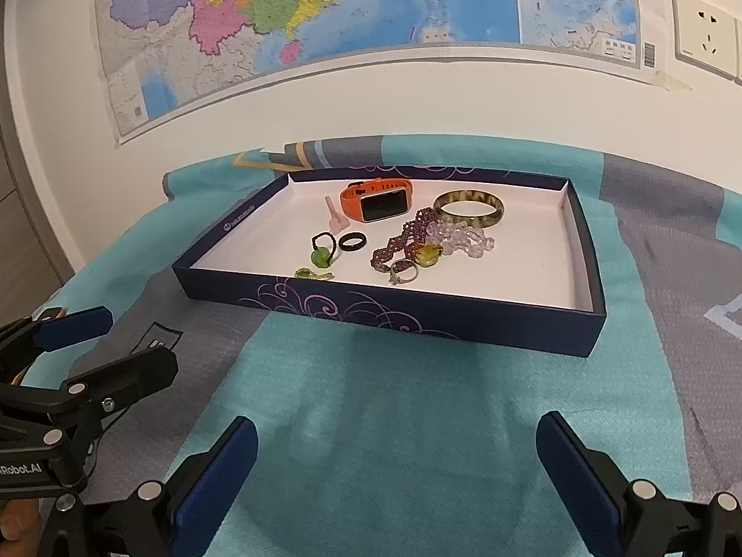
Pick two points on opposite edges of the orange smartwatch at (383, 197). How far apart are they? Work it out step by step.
True size ≈ 6.2 cm
Opposite edges: (341, 206), (411, 192)
Size in the image = √((411 - 341)² + (206 - 192)²) = 71 px
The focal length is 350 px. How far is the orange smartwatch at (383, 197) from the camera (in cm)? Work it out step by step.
Depth = focal length · true size / size in the image = 350 · 6.2 / 71 = 30.6 cm
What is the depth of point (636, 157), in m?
0.283
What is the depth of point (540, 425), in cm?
10.8
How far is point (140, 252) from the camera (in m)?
0.339
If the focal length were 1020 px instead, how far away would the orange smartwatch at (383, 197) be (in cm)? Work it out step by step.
Depth = focal length · true size / size in the image = 1020 · 6.2 / 71 = 89.1 cm
